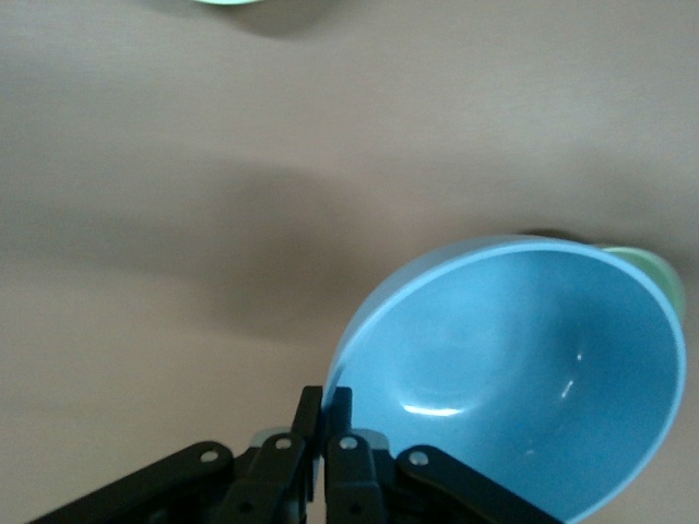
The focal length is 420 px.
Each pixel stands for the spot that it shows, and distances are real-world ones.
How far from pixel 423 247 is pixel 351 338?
8.26 inches

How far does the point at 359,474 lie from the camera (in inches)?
3.93

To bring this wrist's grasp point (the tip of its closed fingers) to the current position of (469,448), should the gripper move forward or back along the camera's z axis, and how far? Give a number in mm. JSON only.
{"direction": "forward", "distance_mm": 37}

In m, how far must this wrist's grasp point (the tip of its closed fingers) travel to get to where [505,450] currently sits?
0.092

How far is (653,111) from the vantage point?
1.039 feet

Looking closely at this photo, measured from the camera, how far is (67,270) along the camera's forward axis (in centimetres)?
31.7

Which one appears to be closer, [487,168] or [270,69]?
[270,69]

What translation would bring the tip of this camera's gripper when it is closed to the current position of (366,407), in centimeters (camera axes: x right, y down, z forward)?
(1.6, 0.2, 2.9)

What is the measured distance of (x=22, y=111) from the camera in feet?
0.910

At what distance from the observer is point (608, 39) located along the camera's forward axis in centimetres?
29.6

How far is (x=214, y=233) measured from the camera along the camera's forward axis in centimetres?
31.8

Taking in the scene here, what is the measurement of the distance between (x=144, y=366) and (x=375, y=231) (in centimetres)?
22.2

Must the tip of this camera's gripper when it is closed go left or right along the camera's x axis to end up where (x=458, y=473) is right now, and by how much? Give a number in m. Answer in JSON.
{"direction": "right", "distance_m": 0.036}

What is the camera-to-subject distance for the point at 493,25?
0.286 meters

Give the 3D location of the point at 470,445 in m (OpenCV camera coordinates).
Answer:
(0.056, 0.086, 0.202)

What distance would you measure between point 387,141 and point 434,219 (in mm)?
71

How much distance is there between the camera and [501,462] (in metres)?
0.196

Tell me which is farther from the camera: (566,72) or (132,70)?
(566,72)

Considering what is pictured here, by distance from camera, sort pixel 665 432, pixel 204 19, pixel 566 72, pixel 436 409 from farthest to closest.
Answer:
pixel 566 72 → pixel 204 19 → pixel 436 409 → pixel 665 432

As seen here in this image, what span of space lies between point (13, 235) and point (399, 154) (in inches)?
11.29

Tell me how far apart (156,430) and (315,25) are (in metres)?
0.355

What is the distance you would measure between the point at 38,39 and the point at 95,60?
0.033 metres

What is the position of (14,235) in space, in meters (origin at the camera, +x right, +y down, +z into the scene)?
(-0.246, -0.023, 0.305)

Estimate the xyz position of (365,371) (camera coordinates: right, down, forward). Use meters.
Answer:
(0.006, 0.047, 0.191)

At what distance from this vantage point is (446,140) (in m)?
0.310

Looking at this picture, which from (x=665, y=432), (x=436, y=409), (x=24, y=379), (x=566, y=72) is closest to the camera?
(x=665, y=432)

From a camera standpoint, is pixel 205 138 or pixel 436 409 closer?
pixel 436 409
